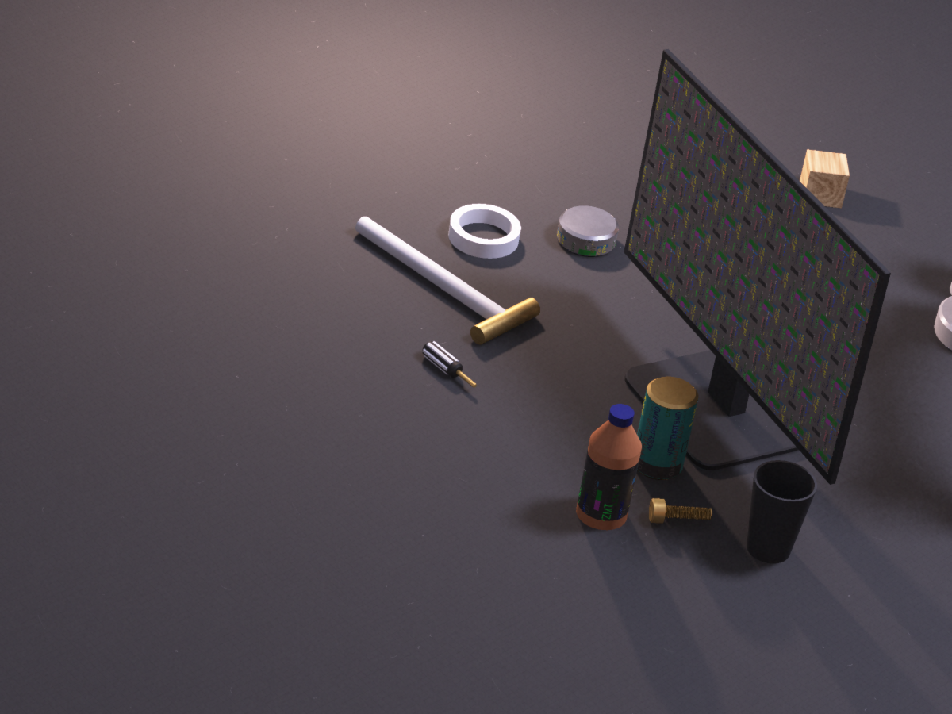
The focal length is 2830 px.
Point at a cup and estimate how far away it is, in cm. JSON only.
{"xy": [778, 508], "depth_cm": 344.0}
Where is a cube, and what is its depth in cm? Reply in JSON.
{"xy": [826, 176], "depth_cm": 414.7}
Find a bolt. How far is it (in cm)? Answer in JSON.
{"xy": [676, 512], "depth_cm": 353.1}
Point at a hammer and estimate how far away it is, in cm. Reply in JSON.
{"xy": [452, 285], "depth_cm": 385.7}
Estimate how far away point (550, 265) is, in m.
3.964
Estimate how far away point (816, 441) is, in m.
3.522
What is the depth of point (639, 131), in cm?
428.1
